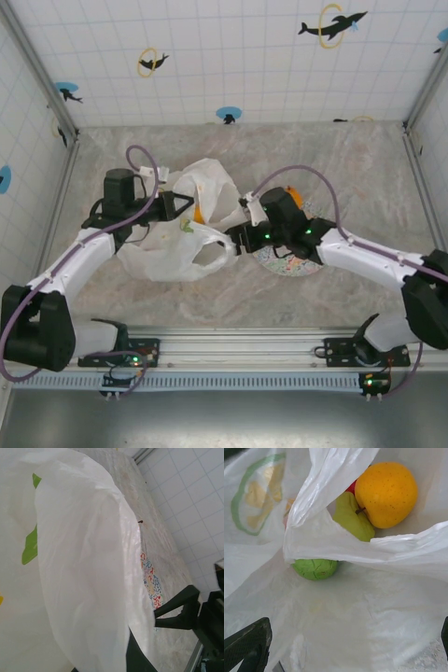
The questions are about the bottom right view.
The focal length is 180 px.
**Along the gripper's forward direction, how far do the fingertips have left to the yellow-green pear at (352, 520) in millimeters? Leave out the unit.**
169

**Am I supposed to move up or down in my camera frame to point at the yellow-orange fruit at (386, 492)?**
up

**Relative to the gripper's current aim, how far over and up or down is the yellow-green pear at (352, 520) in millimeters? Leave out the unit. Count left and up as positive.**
(+6, +15)

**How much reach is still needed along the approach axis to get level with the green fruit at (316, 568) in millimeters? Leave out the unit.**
153

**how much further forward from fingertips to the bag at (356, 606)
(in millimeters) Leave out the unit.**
130

